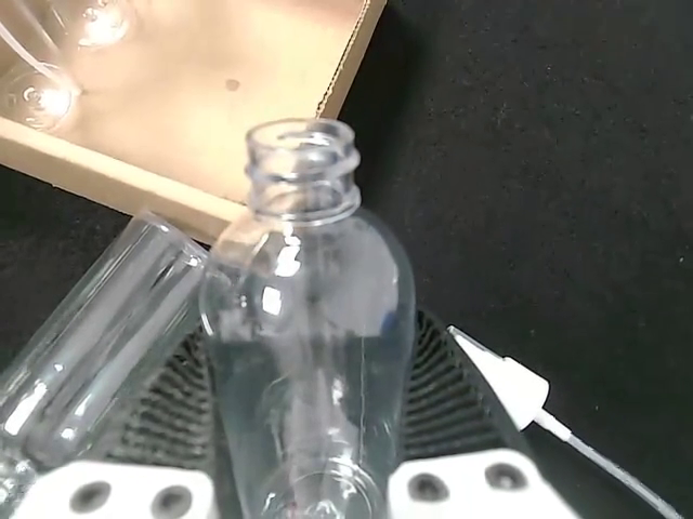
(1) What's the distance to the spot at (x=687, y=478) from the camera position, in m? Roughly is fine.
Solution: 0.19 meters.
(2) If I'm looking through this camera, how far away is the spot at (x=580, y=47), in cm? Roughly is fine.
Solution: 24 centimeters.
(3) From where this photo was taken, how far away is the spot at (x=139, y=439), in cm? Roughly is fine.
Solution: 9 centimeters.
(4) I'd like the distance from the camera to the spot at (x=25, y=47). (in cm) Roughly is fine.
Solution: 23 centimeters.
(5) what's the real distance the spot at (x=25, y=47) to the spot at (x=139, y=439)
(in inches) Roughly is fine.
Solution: 9 inches.
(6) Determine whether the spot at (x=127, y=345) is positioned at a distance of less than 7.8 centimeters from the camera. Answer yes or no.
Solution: No.
